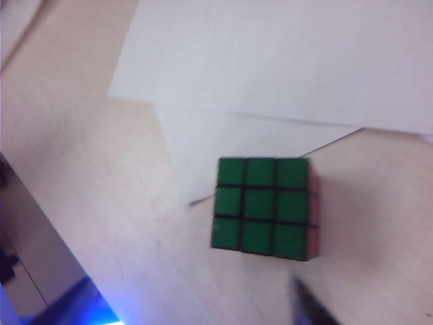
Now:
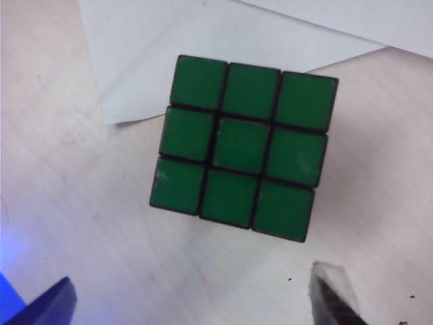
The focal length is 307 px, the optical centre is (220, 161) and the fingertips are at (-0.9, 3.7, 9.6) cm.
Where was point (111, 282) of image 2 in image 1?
[193, 319]
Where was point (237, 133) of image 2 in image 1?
[256, 196]
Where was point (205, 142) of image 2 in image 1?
[239, 204]
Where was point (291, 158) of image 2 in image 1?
[291, 206]
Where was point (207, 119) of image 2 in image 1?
[238, 191]
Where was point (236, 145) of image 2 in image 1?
[257, 203]
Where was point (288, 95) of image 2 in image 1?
[283, 170]
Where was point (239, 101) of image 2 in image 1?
[254, 178]
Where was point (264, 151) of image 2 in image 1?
[274, 204]
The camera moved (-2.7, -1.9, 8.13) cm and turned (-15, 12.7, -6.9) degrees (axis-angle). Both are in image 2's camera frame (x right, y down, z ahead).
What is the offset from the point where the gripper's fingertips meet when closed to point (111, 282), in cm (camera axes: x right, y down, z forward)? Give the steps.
In image 1: (193, 319)
Lens distortion: small
Corrected for the turn = (193, 319) rotated by (15, -12.7, 6.9) degrees = (114, 224)
Parallax in y = 224 - 282 = -58 px
Pixels from centre = 224 - 161 = 63 px
Depth = (focal length × move down - pixels from centre × move ahead) / parallax = (307 × (-1.9) - 63 × 8.13) / (-58) = (-583.3 - 512.19) / (-58) = -1095.49 / (-58) = 18.9 cm
Right of the camera = (x - centre x) × depth / focal length = (111 - 220) × 18.9 / 307 = -6.7 cm
Down from the camera = (y - centre y) × depth / focal length = (282 - 161) × 18.9 / 307 = 7.4 cm
From the fingertips = (right, down, depth) - fingertips = (-6.7, 7.4, 18.9) - (-0.9, 3.7, 9.6) = (-5.8, 3.7, 9.3) cm
Between the fingers? no
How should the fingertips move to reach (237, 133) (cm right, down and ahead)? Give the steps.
In image 1: (256, 196)
Lens distortion: small
Corrected for the turn = (256, 196) rotated by (15, -12.7, 6.9) degrees = (188, 115)
Parallax in x = 188 - 237 = -49 px
Pixels from centre = 188 - 220 = -32 px
Depth = (focal length × move right - pixels from centre × move ahead) / parallax = (307 × (-2.7) - (-32) × 8.13) / (-49) = (-828.9 - (-260.16)) / (-49) = -568.74 / (-49) = 11.6 cm
Right of the camera = (x - centre x) × depth / focal length = (237 - 220) × 11.6 / 307 = 0.6 cm
Down from the camera = (y - centre y) × depth / focal length = (133 - 161) × 11.6 / 307 = -1.1 cm
From the fingertips = (right, down, depth) - fingertips = (0.6, -1.1, 11.6) - (-0.9, 3.7, 9.6) = (1.5, -4.8, 2.0) cm
Between the fingers? no
